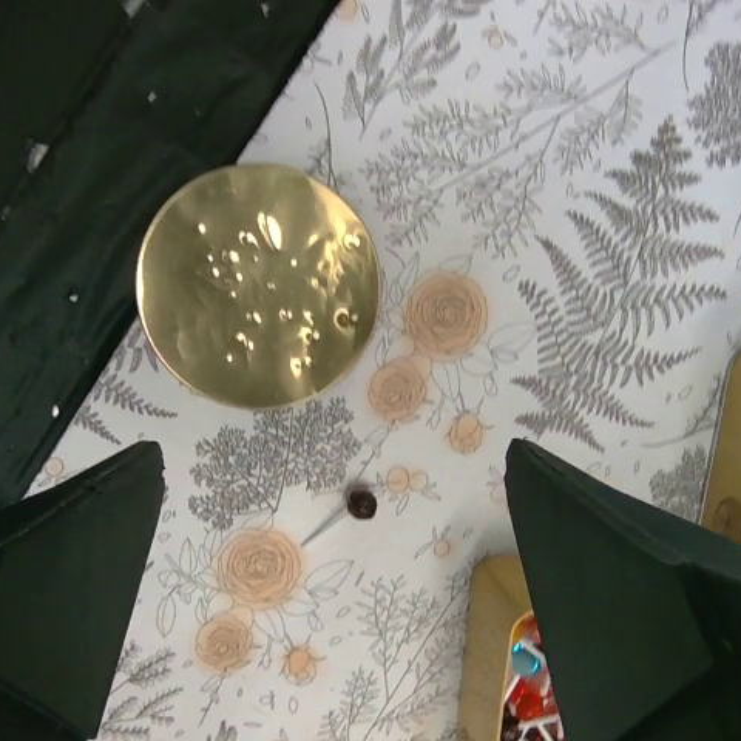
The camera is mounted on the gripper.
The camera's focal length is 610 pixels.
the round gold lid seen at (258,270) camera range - 197 mm
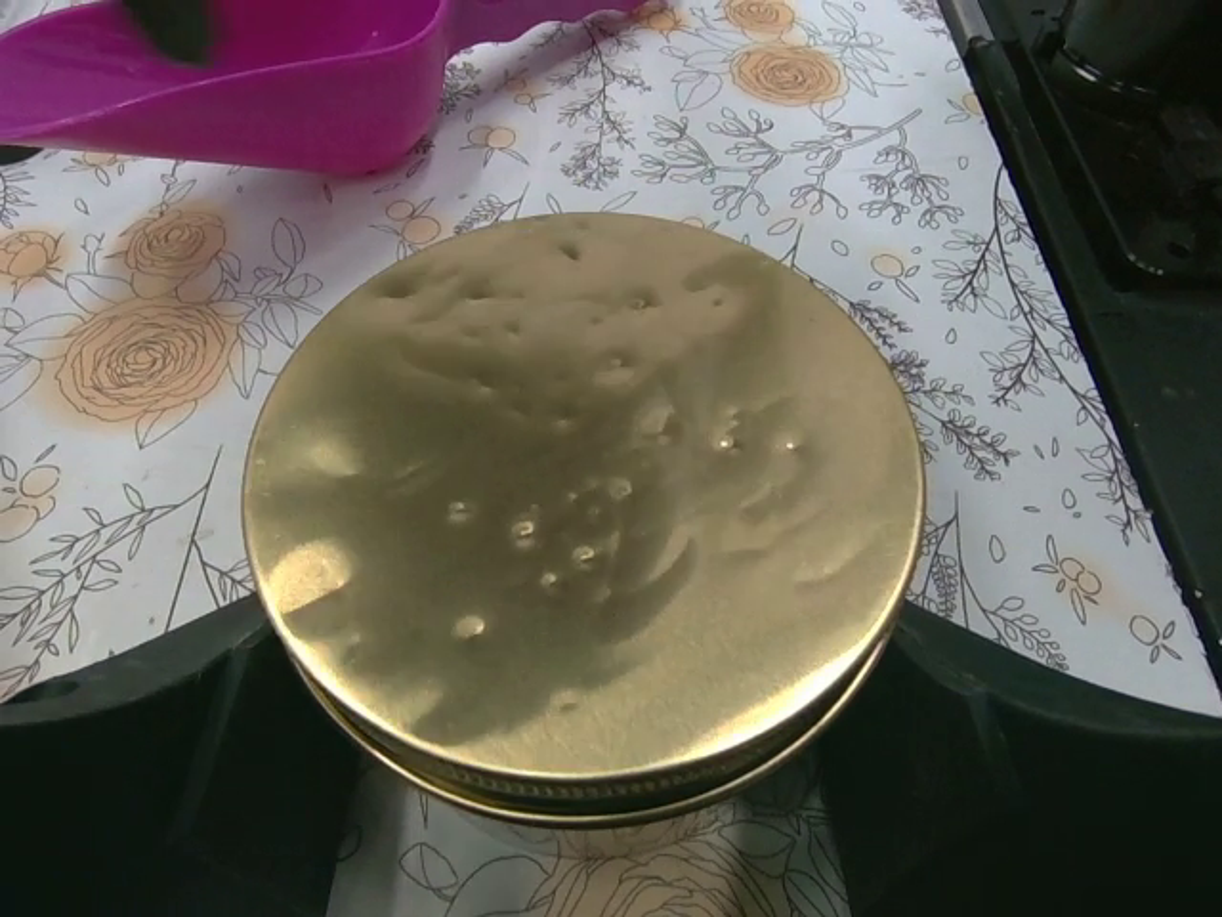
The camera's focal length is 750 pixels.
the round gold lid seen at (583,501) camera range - 84 mm
